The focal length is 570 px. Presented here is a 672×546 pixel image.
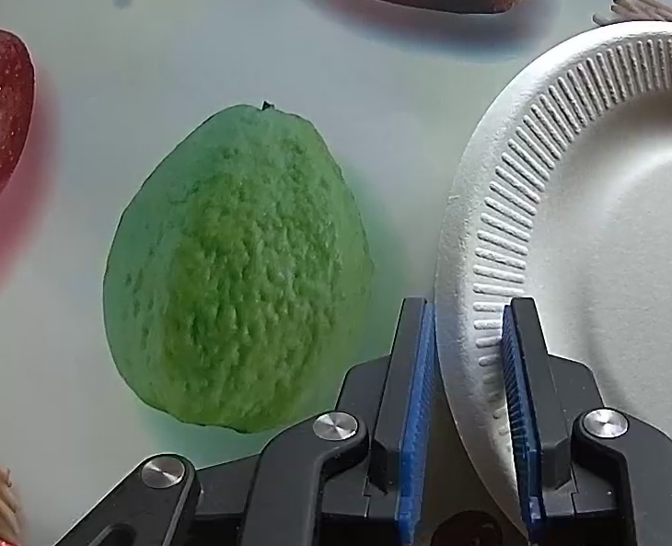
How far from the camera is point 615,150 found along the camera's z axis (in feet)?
0.47

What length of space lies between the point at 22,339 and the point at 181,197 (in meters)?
0.06

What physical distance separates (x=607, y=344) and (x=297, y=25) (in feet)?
0.44

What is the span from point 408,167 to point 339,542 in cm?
11.3

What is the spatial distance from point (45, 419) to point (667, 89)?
20.6 centimetres

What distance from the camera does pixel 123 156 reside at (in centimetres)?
15.8

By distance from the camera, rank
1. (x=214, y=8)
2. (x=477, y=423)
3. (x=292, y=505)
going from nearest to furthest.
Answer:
(x=292, y=505) < (x=477, y=423) < (x=214, y=8)

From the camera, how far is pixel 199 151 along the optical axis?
0.16m

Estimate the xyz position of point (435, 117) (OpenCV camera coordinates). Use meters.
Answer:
(0.030, -0.047, 0.166)

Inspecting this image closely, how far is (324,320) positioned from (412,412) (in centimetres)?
6.4

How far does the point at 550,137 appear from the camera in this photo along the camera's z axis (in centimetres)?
13.7

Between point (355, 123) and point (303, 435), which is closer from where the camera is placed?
point (303, 435)

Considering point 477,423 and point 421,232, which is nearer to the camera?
point 477,423

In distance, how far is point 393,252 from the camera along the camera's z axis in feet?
0.51

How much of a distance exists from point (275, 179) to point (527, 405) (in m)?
0.10

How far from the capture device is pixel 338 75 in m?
0.17

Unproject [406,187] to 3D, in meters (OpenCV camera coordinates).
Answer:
(0.020, -0.025, 0.161)

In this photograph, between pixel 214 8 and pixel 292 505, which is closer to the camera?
pixel 292 505

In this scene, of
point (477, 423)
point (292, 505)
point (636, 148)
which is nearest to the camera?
point (292, 505)

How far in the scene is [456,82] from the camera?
0.17 m

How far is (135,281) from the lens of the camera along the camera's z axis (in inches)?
5.94

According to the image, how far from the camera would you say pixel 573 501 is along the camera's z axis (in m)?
0.07

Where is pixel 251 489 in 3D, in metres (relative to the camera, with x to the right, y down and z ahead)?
(-0.013, 0.030, 0.074)
